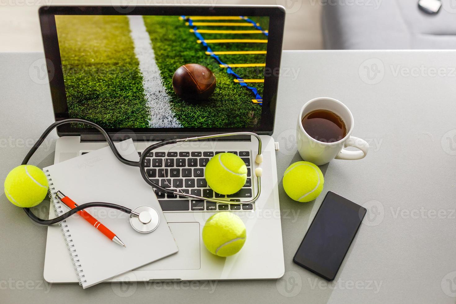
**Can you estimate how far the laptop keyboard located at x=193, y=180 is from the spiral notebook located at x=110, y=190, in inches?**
approx. 4.9 inches

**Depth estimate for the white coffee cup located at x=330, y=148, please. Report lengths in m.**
approx. 0.800 meters

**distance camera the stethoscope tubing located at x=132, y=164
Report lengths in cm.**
approx. 81.8 centimeters

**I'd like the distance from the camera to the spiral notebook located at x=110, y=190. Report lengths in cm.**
approx. 81.3 centimeters

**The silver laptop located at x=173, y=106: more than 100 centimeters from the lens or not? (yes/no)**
no

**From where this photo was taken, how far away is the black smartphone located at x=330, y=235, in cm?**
approx. 80.8 centimeters

